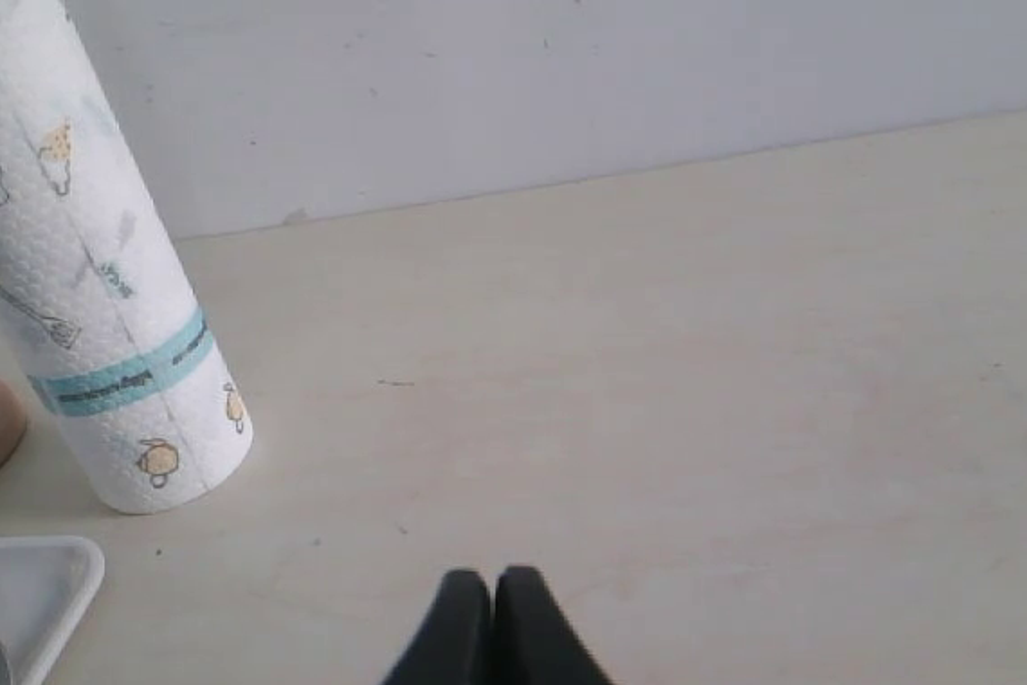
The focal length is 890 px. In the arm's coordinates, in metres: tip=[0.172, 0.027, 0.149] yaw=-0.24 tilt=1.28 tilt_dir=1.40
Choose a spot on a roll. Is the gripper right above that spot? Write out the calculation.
Roll: at (89, 291)
Spot straight below the gripper: below the image
Offset right in the image ~ -0.184 m
Offset up in the image ~ 0.245 m
Image right, in the arm's axes = (cos(yaw), sin(yaw)) = (cos(-0.24), sin(-0.24)) = (0.971, -0.238)
Image up, in the arm's axes = (-sin(yaw), cos(yaw)) = (0.238, 0.971)
Move = offset right * image right + offset up * image up = -0.184 * (0.971, -0.238) + 0.245 * (0.238, 0.971) = (-0.120, 0.282) m
Target = tip + move = (0.172, 0.027) + (-0.120, 0.282) = (0.052, 0.309) m
Length of the move = sqrt((-0.120)**2 + 0.282**2) = 0.306 m
Lined up (within 0.02 m)? 0.306 >= 0.02, so no
